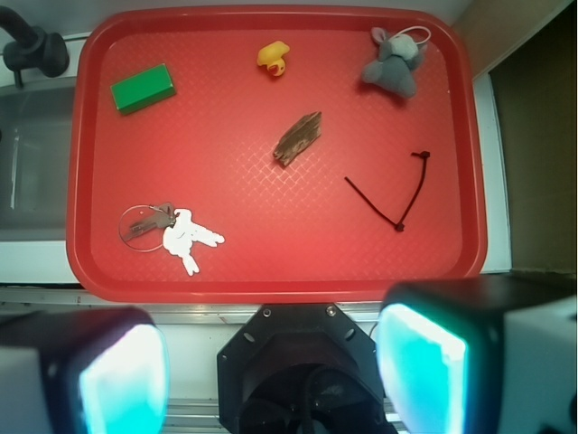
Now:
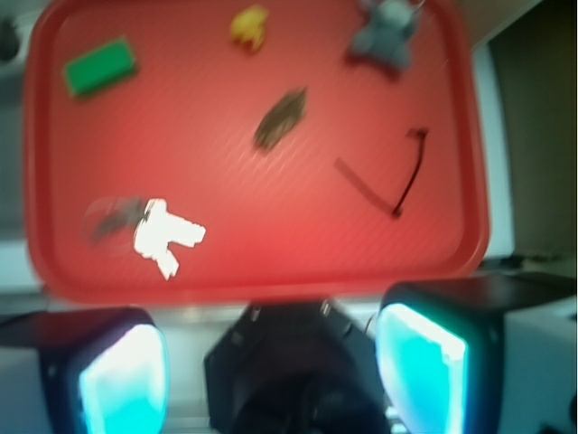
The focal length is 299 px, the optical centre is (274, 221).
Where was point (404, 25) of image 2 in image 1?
[410, 57]
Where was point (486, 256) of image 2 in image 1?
[484, 269]
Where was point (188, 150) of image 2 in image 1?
[213, 164]
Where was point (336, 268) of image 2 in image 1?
[342, 276]
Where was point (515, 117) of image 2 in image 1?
[513, 143]
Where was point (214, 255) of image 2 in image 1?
[232, 259]
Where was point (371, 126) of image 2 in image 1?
[378, 147]
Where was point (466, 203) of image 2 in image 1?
[465, 221]
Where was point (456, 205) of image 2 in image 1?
[456, 222]
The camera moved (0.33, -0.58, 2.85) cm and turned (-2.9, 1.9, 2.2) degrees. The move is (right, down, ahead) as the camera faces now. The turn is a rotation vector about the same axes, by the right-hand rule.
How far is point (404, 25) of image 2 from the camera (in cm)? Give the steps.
Match in image 1: (410, 57)
Lens distortion: too large to triangulate
Estimated depth ≈ 23.6 cm
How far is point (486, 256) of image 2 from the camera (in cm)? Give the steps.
Match in image 1: (484, 269)
Lens distortion: too large to triangulate
Estimated depth ≈ 28.7 cm
